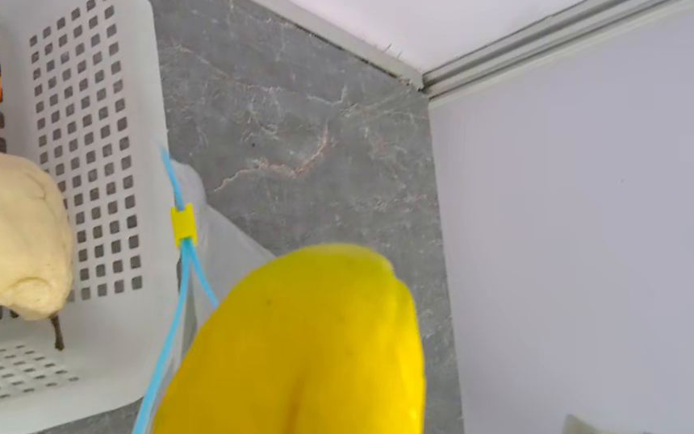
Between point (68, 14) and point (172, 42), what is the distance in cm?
13.4

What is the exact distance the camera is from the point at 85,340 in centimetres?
27.5

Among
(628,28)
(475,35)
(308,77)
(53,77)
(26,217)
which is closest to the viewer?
(26,217)

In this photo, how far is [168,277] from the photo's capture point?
0.271 metres

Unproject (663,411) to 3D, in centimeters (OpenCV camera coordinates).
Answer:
(31.6, 18.9, 62.6)

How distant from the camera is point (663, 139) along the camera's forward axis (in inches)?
25.80

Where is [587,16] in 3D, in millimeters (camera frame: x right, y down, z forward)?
(267, -216, 693)

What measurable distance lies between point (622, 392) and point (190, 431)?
673mm

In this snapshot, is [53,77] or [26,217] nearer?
[26,217]

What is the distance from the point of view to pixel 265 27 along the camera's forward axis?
533mm

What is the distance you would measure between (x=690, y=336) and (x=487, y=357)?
0.207 metres

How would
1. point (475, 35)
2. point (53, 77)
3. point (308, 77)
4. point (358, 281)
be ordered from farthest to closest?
point (475, 35), point (308, 77), point (53, 77), point (358, 281)

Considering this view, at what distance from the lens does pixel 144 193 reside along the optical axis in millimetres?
276

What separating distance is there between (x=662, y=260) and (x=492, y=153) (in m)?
0.219

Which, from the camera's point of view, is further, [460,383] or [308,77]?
[460,383]

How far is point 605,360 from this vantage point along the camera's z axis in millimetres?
659

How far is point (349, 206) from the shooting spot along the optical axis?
1.922 ft

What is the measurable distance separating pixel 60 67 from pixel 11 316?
14.4cm

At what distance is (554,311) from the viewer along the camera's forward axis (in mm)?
693

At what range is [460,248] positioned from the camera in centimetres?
76.7

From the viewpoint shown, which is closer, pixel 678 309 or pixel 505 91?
pixel 678 309

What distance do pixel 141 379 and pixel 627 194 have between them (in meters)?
0.587

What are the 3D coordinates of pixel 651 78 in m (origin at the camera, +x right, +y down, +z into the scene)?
(0.323, -0.141, 0.668)
